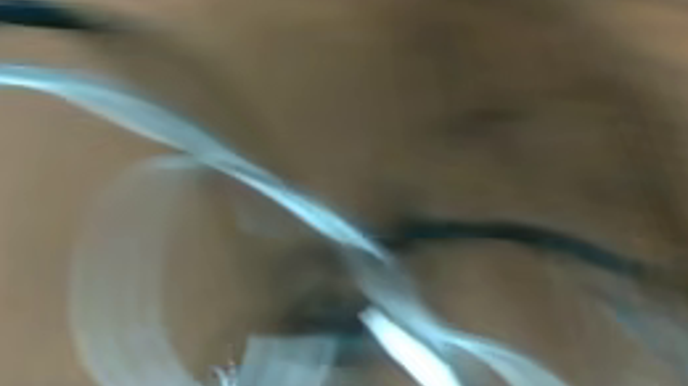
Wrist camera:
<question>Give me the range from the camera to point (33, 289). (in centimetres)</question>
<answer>~48.6 centimetres</answer>
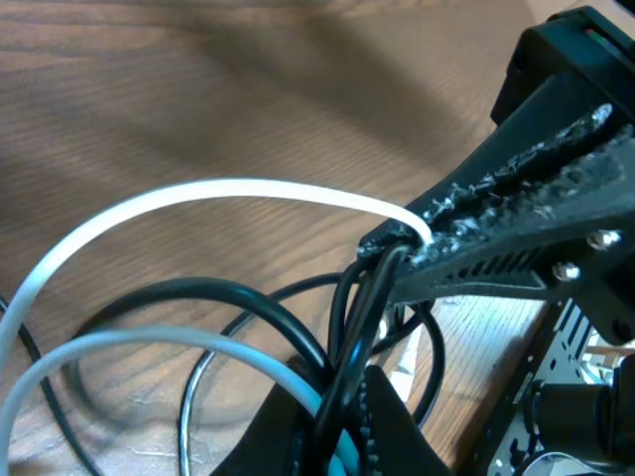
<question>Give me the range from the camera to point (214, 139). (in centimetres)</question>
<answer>~29.4 centimetres</answer>
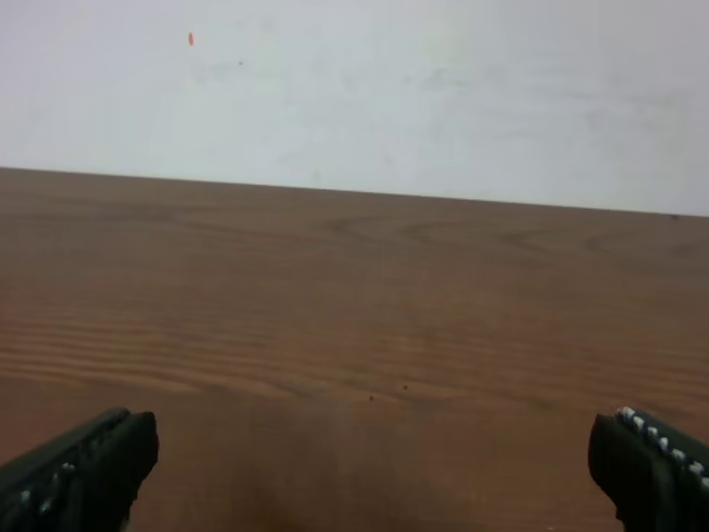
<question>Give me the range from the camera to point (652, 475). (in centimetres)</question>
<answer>~7.8 centimetres</answer>
